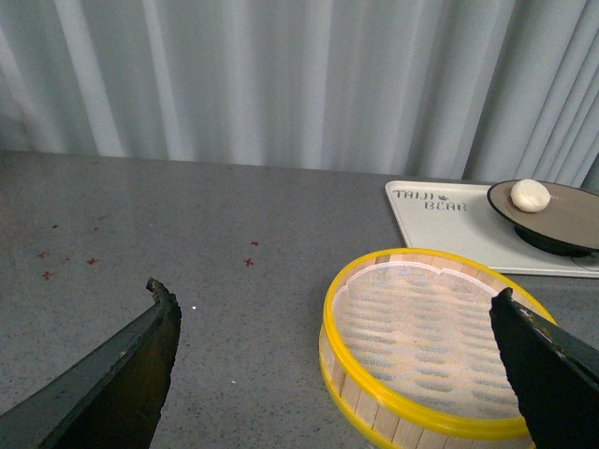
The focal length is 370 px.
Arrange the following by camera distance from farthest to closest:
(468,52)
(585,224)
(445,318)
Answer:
(468,52) > (585,224) > (445,318)

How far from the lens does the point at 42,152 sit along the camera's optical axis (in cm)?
81.5

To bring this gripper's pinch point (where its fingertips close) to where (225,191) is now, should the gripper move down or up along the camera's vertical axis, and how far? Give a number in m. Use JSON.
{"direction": "up", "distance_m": 0.092}

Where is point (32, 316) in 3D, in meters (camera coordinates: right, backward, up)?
(-0.289, -0.402, -0.094)

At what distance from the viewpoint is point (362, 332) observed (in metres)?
0.37

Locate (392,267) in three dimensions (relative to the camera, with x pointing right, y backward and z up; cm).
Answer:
(11.0, -43.8, -4.5)

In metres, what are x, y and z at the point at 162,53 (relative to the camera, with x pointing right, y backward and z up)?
(-0.242, -0.659, 0.313)

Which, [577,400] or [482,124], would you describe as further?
[482,124]

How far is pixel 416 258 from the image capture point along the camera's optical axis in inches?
17.29

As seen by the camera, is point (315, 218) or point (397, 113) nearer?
point (315, 218)

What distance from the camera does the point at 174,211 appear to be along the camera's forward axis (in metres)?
0.61

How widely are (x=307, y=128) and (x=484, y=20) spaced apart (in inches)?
13.61

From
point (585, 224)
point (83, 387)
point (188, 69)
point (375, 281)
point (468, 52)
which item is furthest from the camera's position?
point (188, 69)

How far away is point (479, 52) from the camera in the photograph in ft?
2.07

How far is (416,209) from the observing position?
656 millimetres

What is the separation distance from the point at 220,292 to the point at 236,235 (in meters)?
0.13

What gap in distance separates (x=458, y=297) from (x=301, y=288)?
0.18 metres

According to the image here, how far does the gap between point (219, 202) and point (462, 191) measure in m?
0.47

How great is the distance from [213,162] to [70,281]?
423mm

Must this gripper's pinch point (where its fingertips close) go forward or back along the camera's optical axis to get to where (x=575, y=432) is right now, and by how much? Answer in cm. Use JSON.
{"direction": "back", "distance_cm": 2.7}

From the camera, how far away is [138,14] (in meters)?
0.64

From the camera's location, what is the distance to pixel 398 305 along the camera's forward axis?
0.41m

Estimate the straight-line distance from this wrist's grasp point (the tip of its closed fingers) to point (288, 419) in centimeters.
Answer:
25.8

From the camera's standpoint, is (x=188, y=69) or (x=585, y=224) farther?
(x=188, y=69)

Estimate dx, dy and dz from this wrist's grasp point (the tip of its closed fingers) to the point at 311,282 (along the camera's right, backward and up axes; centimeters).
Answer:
(0.7, -37.0, -4.4)

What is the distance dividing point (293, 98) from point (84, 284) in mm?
487

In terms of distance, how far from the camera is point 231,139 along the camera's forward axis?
2.509 feet
